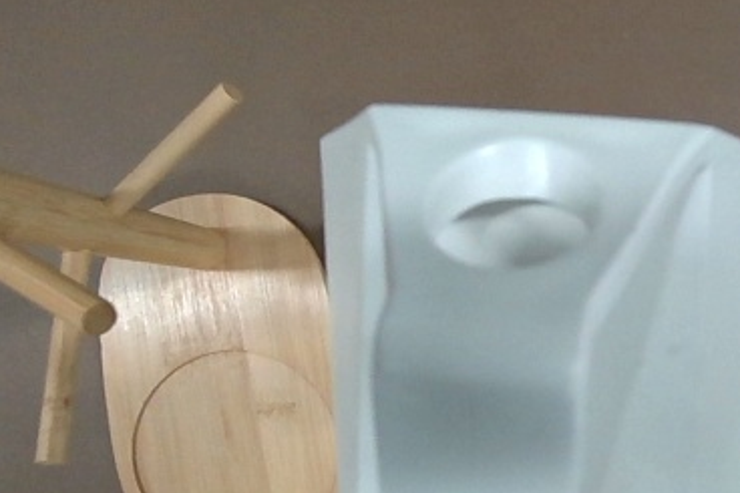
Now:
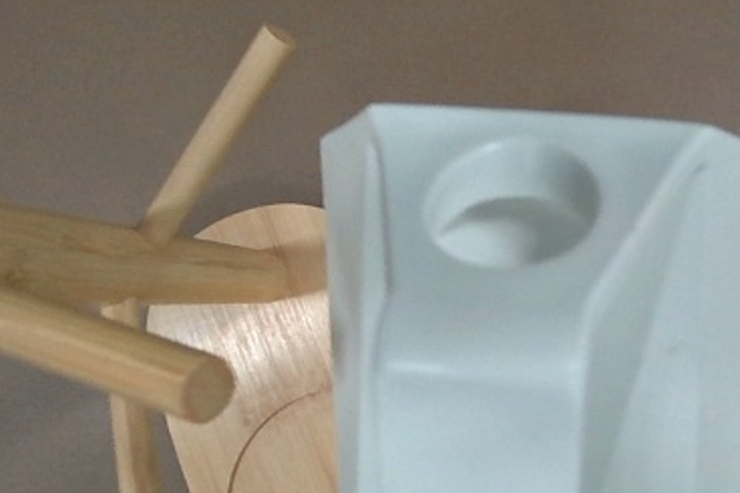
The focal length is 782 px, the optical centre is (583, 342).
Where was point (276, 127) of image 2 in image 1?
[243, 133]
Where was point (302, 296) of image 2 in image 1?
[234, 271]
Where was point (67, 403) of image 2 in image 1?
[22, 317]
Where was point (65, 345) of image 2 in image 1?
[26, 278]
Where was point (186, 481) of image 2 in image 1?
[106, 401]
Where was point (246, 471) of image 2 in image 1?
[157, 402]
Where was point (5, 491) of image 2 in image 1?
out of view
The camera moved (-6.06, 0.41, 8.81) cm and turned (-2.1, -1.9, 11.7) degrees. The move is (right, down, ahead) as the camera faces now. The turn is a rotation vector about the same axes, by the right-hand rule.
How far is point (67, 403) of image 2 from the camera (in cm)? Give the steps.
In image 1: (22, 317)
Lens distortion: small
Without the rotation = (22, 317) rotated by (2.1, 1.9, -11.7) degrees = (64, 398)
Disparity in y = 398 - 403 = -5 px, too small to triangulate
Depth by eye ≈ 37.4 cm
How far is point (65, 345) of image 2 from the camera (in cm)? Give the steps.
In image 1: (26, 278)
Lens distortion: too large to triangulate
Depth by eye ≈ 10.6 cm
